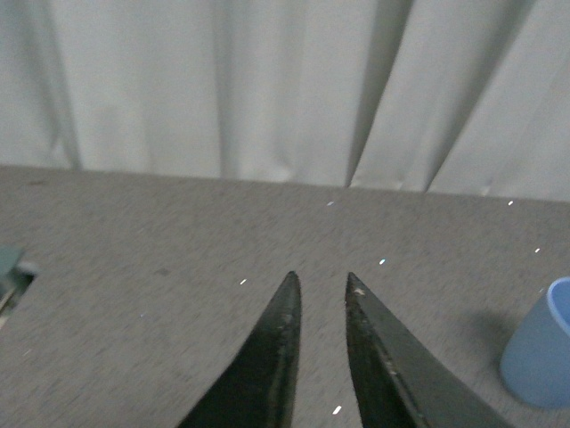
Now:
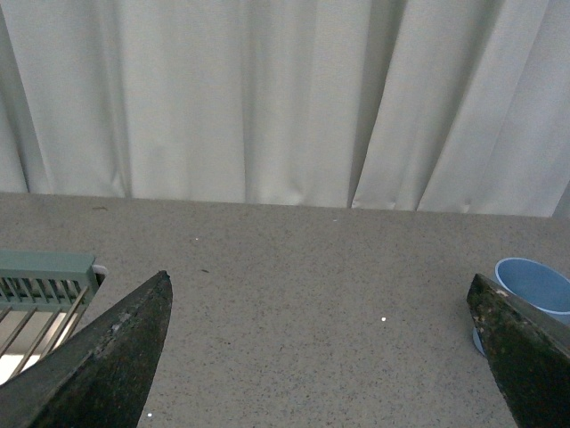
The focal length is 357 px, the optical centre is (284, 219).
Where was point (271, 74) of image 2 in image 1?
[252, 11]
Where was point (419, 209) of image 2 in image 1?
[431, 190]
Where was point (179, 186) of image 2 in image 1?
[138, 157]
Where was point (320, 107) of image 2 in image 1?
[316, 59]
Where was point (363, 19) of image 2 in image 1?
out of view
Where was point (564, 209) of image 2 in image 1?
out of view
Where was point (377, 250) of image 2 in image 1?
[380, 243]
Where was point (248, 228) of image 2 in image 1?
[222, 213]
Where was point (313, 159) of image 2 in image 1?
[306, 127]
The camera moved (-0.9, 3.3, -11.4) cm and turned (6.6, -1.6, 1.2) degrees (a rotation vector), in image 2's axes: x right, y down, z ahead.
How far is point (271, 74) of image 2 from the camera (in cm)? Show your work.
Same point in image 1: (252, 11)
Lens distortion: small
Without the rotation = (252, 11) rotated by (-6.6, 1.6, -1.2) degrees = (260, 64)
Parallax in x = 260 - 271 = -11 px
Pixels from centre = 260 - 284 = -24 px
Depth = (focal length * move right - pixels from centre * move ahead) / parallax = (357 * (-0.9) - (-24) * (-11.4)) / (-11) = (-321.3 - 273.6) / (-11) = -594.9 / (-11) = 54.1 cm
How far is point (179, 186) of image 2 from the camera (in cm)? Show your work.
Same point in image 1: (138, 157)
Lens distortion: small
Without the rotation = (138, 157) rotated by (-6.6, 1.6, -1.2) degrees = (150, 202)
Parallax in x = 150 - 179 = -29 px
Pixels from centre = 150 - 284 = -134 px
Depth = (focal length * move right - pixels from centre * move ahead) / parallax = (357 * (-0.9) - (-134) * (-11.4)) / (-29) = (-321.3 - 1527.6) / (-29) = -1848.9 / (-29) = 63.8 cm
